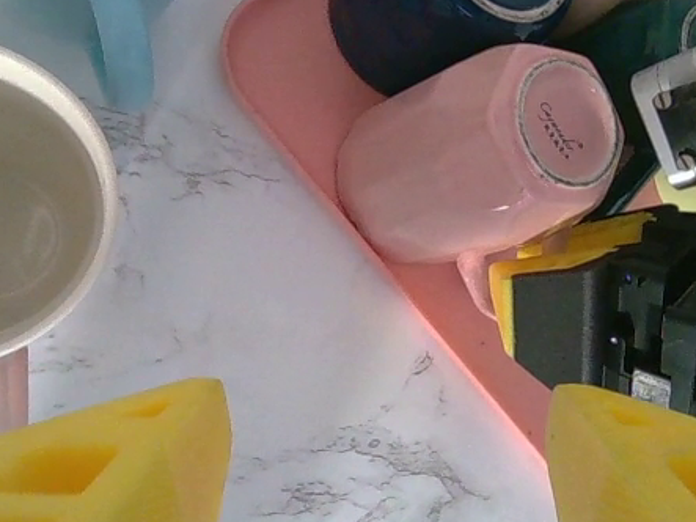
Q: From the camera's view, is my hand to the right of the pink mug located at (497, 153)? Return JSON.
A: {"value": false}
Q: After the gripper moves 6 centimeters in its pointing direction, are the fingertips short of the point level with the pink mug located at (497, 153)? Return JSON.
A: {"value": true}
